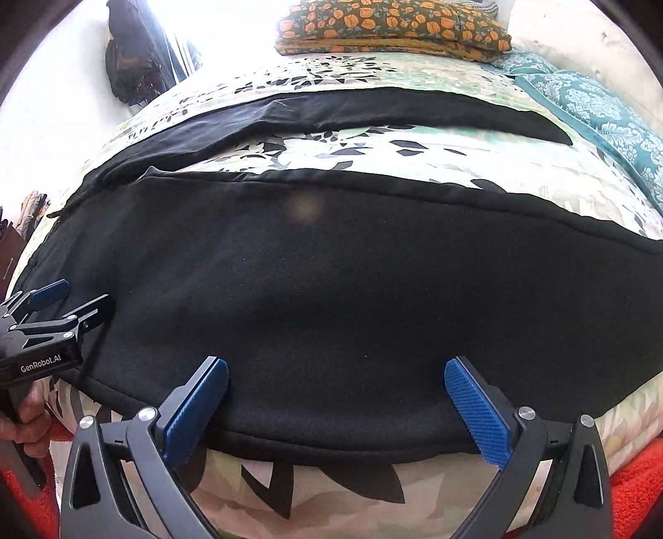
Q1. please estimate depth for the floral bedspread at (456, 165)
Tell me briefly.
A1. The depth is 18.5 centimeters.

